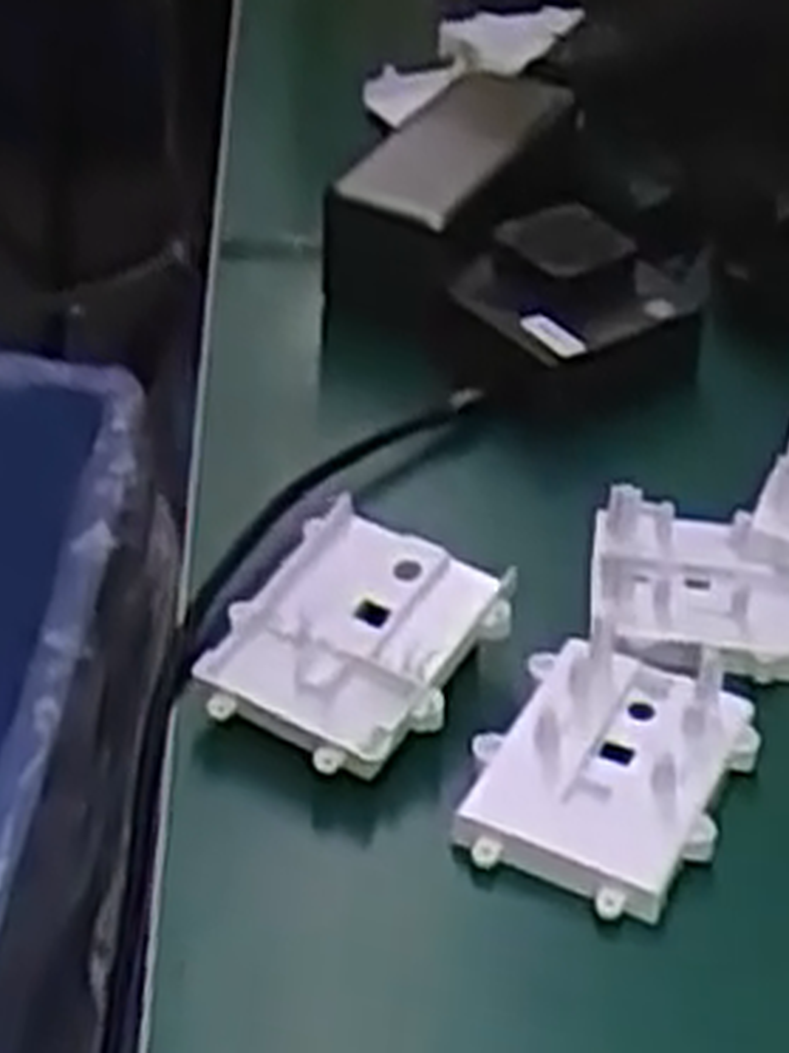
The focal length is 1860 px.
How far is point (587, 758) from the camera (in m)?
0.52
